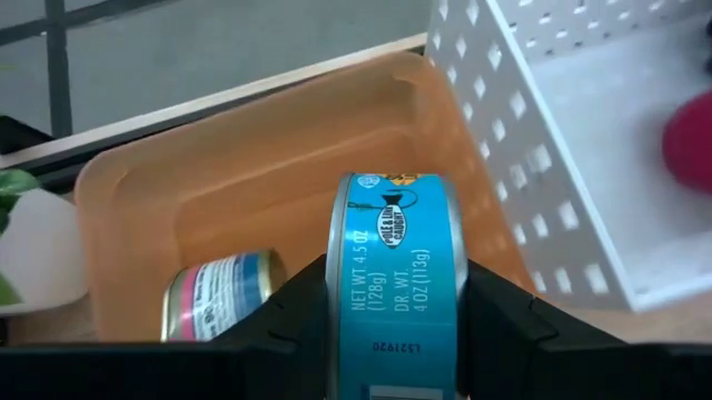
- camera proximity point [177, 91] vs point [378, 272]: point [378, 272]
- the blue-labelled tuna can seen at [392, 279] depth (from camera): 84 millimetres
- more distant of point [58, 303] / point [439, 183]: point [58, 303]
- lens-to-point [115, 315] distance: 171 millimetres
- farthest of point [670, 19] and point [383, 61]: point [670, 19]
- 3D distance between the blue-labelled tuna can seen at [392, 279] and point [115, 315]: 156 millimetres
